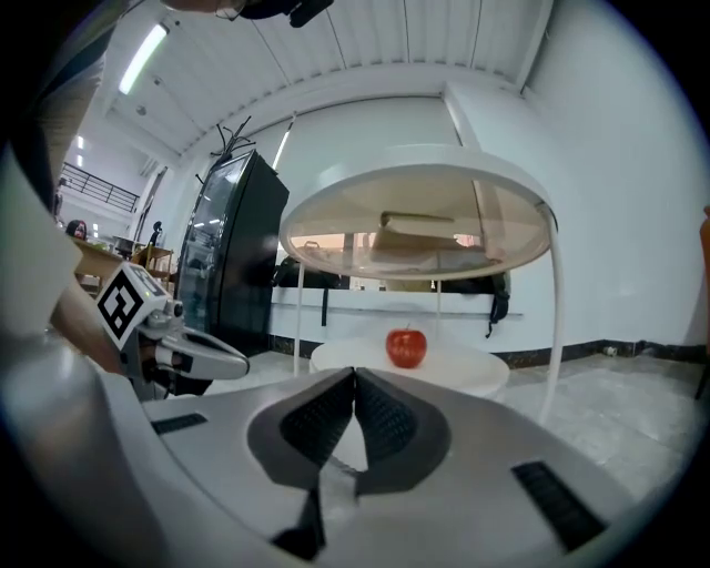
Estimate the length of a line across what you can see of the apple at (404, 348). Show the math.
Real span: about 7.3 cm
Edge pixels: (386, 348), (426, 348)
Apparent span = 426 - 386 = 40 px
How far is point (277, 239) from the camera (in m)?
0.99
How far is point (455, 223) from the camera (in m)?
0.31
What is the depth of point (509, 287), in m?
0.69
